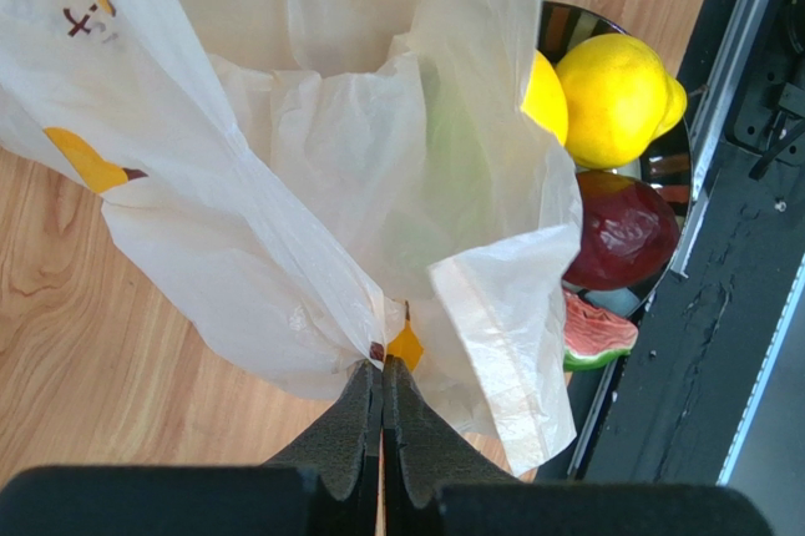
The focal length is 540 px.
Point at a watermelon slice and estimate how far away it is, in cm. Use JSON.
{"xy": [598, 333], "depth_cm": 33.9}
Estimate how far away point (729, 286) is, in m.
0.410
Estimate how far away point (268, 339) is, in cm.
16.6
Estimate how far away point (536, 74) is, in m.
0.289
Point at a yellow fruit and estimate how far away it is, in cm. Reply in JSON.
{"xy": [619, 87], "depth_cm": 29.7}
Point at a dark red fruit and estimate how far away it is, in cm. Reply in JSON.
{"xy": [631, 233], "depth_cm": 30.4}
